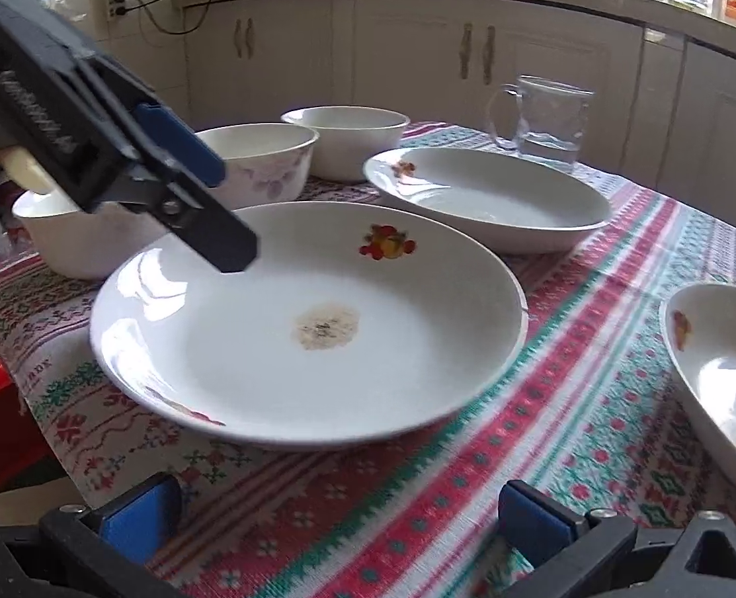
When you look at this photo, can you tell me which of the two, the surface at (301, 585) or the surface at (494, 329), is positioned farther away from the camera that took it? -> The surface at (494, 329).
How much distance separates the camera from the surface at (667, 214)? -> 432 mm.
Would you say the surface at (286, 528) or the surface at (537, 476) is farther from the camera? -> The surface at (537, 476).
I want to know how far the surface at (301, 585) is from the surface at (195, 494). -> 49 mm.
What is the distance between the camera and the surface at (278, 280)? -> 265 mm.
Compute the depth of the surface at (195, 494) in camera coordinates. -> 147 mm.
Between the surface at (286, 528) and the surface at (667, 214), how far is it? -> 469 mm.
